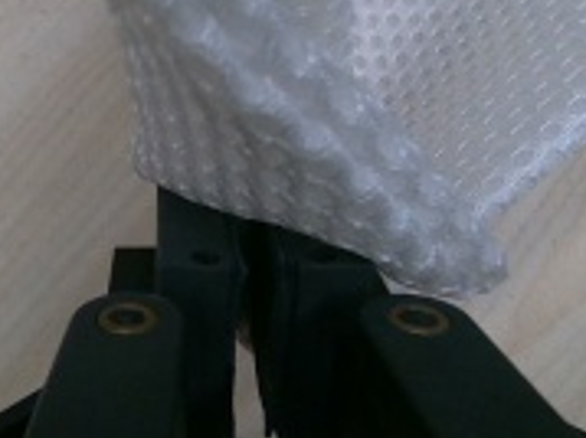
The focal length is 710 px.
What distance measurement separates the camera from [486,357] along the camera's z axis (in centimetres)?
7.2

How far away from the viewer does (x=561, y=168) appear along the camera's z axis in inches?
5.65

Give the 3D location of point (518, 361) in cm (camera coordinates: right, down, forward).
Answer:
(4.0, 2.6, 13.7)

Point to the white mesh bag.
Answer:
[404, 31]

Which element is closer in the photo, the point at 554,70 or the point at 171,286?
the point at 171,286

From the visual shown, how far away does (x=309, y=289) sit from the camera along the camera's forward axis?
0.083 m

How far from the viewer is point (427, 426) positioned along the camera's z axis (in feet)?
0.205

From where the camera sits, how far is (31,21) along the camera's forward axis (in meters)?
0.126

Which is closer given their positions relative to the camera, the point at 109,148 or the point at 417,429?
the point at 417,429

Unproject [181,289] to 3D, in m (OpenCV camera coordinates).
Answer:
(-0.013, 0.008, 0.081)

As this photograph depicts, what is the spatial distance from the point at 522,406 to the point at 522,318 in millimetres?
75

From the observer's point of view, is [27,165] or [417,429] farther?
[27,165]

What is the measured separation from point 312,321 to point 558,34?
0.071 m

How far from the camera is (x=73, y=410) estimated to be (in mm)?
60

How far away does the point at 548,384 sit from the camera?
137 mm

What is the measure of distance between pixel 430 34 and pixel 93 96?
6.0 centimetres

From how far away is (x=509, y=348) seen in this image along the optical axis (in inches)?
5.37
